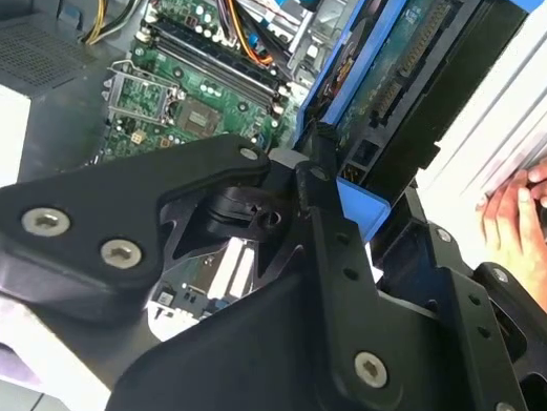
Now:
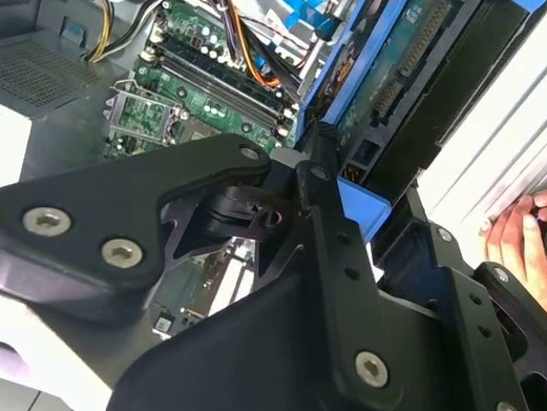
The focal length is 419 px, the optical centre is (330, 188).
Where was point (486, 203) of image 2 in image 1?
[482, 178]
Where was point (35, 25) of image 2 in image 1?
[32, 8]
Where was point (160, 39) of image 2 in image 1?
[154, 19]
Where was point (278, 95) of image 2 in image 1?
[273, 72]
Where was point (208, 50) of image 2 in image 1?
[202, 30]
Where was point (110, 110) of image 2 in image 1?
[108, 92]
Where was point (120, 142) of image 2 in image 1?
[119, 123]
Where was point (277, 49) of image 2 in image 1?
[270, 27]
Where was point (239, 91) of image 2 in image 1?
[235, 70]
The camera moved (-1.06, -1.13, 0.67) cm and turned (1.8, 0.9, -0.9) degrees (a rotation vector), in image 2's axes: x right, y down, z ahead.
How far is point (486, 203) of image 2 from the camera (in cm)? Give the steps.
Match in image 1: (482, 178)
Lens distortion: small
Corrected for the turn = (482, 178) rotated by (-1.8, -0.9, 0.9) degrees = (475, 194)
Shift in x = 475 − 486 = -11 px
Pixels from centre = 475 − 330 = 145 px
Depth = (focal length × move right − pixels from centre × move ahead) / shift = (419 × (-1.06) − 145 × 0.67) / (-11) = (-444.14 − 97.15) / (-11) = -541.29 / (-11) = 49.2 cm
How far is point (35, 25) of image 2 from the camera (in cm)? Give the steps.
Match in image 1: (32, 8)
Lens distortion: too large to triangulate
Depth by eye ≈ 41.3 cm
